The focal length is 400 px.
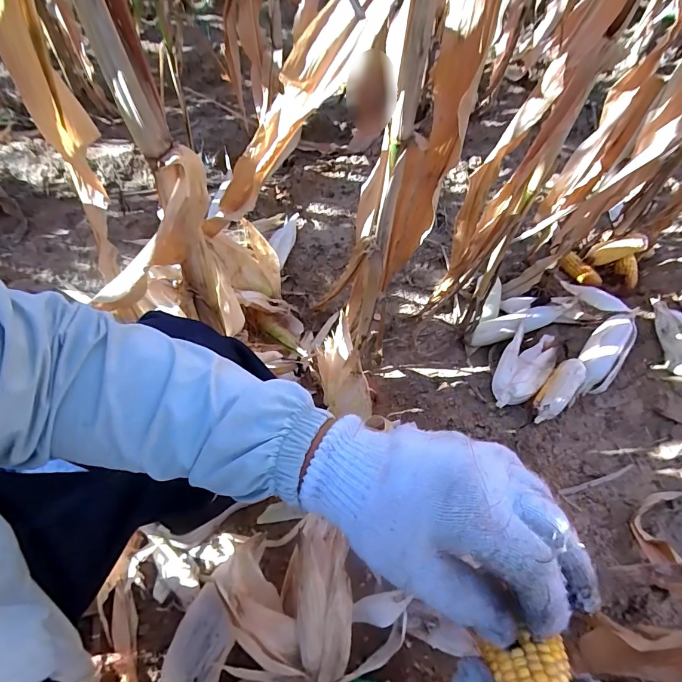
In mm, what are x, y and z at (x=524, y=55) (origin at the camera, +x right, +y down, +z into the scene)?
(833, -1294, 1795)

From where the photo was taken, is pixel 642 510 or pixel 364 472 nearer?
pixel 364 472

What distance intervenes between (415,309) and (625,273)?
62.2 centimetres

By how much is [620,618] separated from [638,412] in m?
0.510

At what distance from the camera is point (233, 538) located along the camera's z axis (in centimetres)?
65.4

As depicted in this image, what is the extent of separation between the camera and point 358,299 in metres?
0.718

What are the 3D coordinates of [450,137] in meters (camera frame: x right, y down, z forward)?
(0.133, -0.248, 0.482)

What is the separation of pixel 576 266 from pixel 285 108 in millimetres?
982

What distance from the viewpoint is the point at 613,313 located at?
0.946 m

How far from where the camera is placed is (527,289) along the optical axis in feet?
3.416

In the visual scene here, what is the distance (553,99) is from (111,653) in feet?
3.214

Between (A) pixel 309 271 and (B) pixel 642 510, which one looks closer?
(B) pixel 642 510

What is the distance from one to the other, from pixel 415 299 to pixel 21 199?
115.6cm

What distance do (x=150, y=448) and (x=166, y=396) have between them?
0.033 meters

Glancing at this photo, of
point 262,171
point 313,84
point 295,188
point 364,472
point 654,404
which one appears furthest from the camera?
point 295,188

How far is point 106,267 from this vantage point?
1.680 feet

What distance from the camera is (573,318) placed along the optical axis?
988 mm

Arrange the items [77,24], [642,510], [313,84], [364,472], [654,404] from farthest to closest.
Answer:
[654,404] > [642,510] > [313,84] > [77,24] > [364,472]

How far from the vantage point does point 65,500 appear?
0.310 m

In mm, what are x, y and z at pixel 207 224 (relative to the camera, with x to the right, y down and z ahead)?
(-237, -207, 703)

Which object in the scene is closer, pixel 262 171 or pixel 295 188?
pixel 262 171

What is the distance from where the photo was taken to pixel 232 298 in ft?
2.572

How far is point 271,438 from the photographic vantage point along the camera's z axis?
242mm
